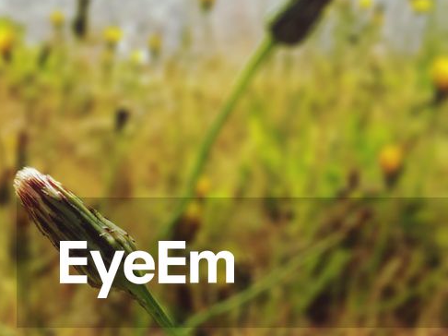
Q: whats closer to the camera the curved stem at pixel (220, 123) or the spot at (217, 222)
A: That's the curved stem at pixel (220, 123).
Q: Depth check: is the withered bud at pixel (82, 228) in front of the spot at (304, 10) from the camera's point of view? Write 1 for yes and 0 for no.
A: 1
Q: please estimate depth for the spot at (252, 174)
Give it in cm.
A: Close to 70.6 cm.
Q: How long would a straight line from the withered bud at pixel (82, 228) to the curved stem at pixel (220, 123) be? Give it in cm.
A: They're about 12.8 cm apart.
Q: The spot at (270, 198) is how far from the spot at (217, 222)? Give it in cm.
A: 3.0 cm or so.
Q: Say how far the spot at (304, 10) is from the spot at (252, 174). Give it in cm.
A: Close to 30.0 cm.
